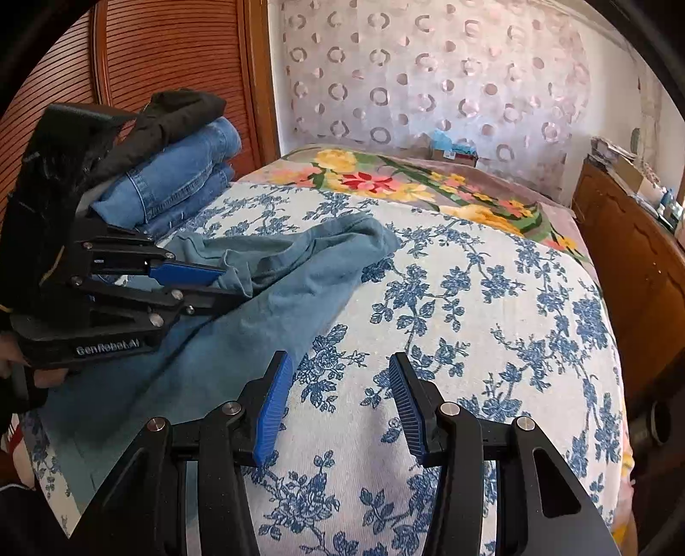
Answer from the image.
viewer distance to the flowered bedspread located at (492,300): 7.5 in
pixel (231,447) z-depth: 2.4 in
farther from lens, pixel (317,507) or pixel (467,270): pixel (467,270)
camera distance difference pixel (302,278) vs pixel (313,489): 2.4 in
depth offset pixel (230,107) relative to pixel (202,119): 26.1 in
